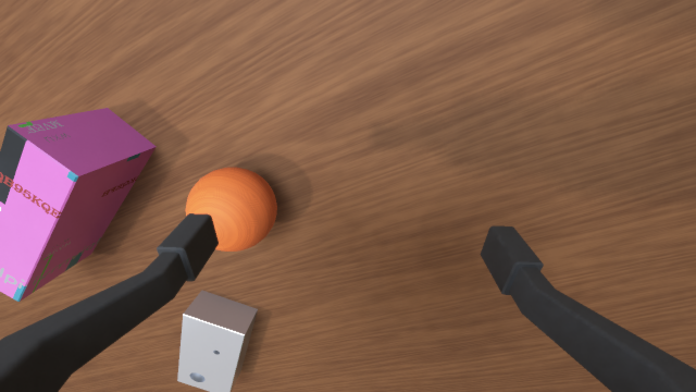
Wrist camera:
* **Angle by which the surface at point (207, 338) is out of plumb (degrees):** 90
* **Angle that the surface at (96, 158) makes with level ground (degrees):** 90
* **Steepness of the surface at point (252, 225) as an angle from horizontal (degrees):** 50
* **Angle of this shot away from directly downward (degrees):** 27
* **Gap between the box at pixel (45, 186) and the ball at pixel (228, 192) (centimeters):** 4.8
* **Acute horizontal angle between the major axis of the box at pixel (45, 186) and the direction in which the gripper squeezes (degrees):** 48
